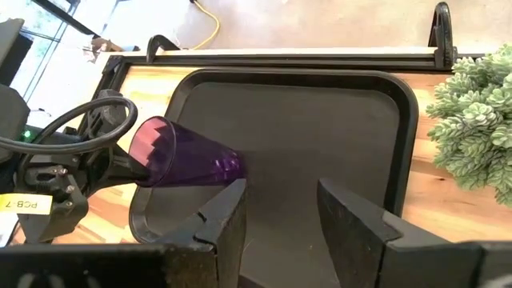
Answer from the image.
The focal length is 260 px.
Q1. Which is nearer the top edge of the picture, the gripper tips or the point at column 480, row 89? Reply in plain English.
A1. The point at column 480, row 89 is closer to the top edge than the gripper tips.

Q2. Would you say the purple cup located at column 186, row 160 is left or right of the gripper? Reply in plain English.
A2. Horizontally, the purple cup located at column 186, row 160 is offset from the gripper to the left.

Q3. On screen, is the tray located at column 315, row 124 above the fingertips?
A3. Yes.

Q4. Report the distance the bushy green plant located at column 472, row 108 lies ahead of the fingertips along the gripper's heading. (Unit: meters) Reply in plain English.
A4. The fingertips would draw level with the bushy green plant located at column 472, row 108 after a forward move of 0.114m.

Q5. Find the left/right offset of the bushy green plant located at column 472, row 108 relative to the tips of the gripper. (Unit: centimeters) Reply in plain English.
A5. The TCP must translate sideways to align with the bushy green plant located at column 472, row 108, by 16.4cm to the right.

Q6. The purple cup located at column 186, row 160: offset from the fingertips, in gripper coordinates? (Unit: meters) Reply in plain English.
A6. The fingertips will meet the purple cup located at column 186, row 160 after a gripper-frame move of 0.110m to the left, 0.083m down and 0.214m forward.

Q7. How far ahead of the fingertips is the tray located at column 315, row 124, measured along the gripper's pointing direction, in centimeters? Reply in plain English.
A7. Moving straight along its axis, the tool tip reaches the level of the tray located at column 315, row 124 after 30.2cm.

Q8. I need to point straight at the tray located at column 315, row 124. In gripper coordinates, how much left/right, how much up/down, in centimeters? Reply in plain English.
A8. Aligning the claw with the tray located at column 315, row 124 in the gripper's own frame takes 7.5cm to the right and 6.0cm down.

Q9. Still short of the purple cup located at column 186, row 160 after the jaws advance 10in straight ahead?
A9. no

